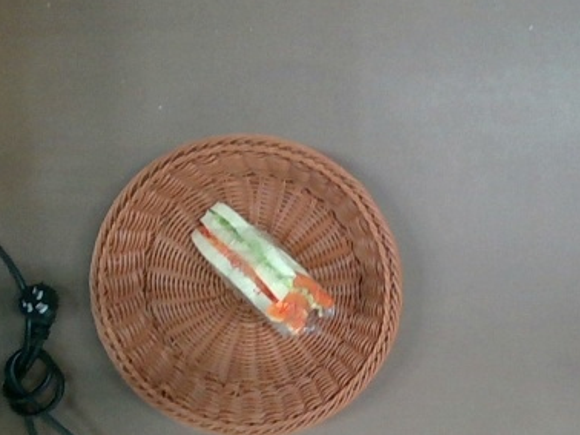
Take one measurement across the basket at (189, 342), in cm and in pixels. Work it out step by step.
Real span ≈ 29.1 cm
Edge pixels: (91, 286), (399, 286)
Span in the image = 399 − 91 = 308 px
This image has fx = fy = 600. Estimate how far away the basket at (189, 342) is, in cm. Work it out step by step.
Depth = focal length × real span ÷ span in the image = 600 × 29.1 ÷ 308 = 56.7 cm
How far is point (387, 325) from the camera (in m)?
0.574
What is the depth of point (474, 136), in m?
0.600
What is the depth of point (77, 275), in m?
0.613
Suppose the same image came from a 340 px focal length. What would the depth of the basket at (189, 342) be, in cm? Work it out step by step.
Depth = focal length × real span ÷ span in the image = 340 × 29.1 ÷ 308 = 32.1 cm
